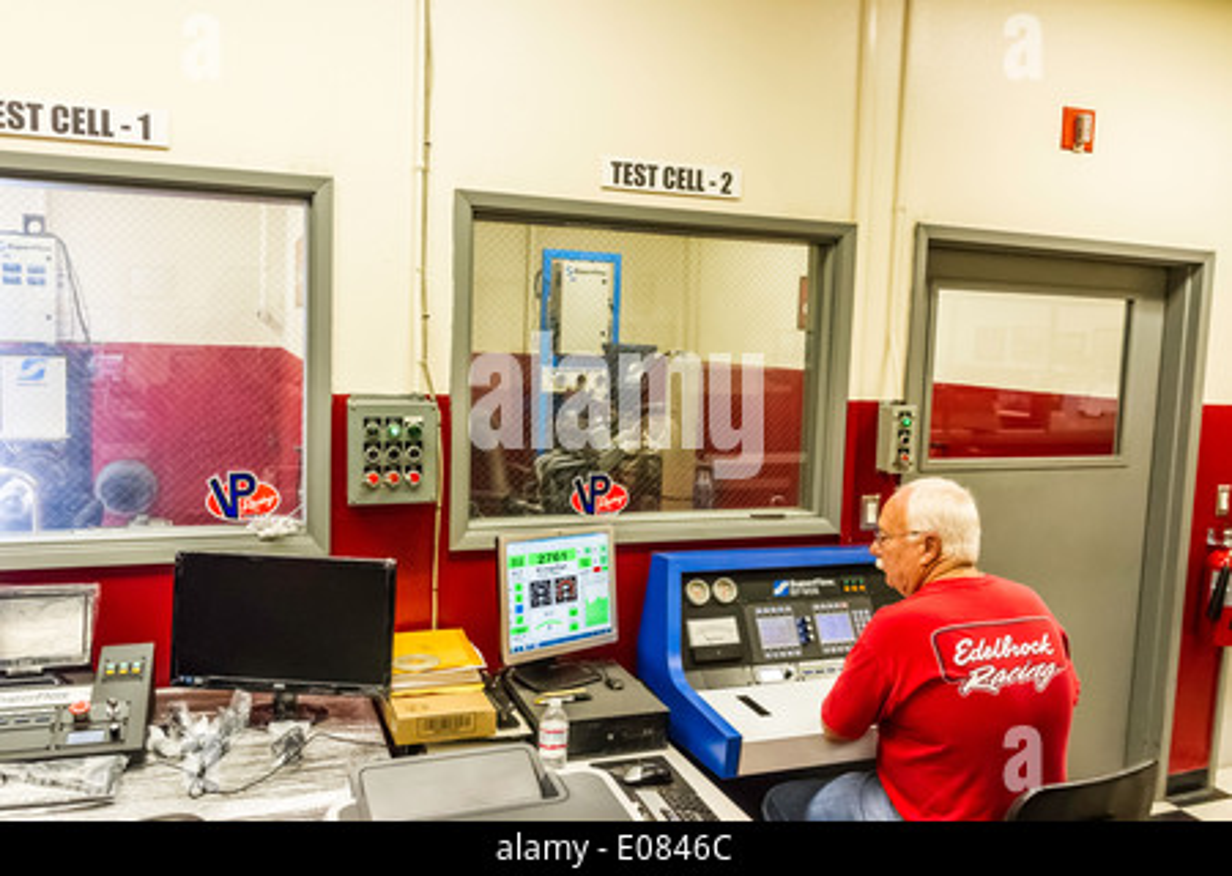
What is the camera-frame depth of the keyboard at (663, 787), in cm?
210.0
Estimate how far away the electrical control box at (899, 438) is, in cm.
312.7
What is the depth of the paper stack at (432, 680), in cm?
230.7
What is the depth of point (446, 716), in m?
2.207
